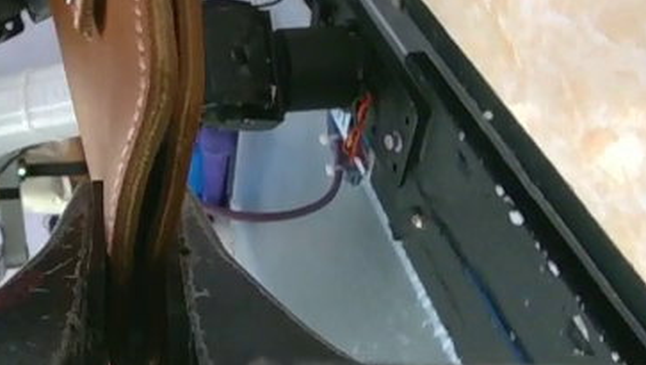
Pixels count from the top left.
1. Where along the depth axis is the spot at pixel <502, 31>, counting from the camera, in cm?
41.8 cm
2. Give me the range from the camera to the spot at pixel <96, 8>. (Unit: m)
0.116 m
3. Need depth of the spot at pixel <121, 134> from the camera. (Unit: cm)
10.4 cm
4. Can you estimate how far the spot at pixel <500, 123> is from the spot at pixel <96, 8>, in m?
0.345 m
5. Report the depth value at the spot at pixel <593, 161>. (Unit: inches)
14.4 in
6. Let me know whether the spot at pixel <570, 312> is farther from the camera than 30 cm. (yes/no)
yes
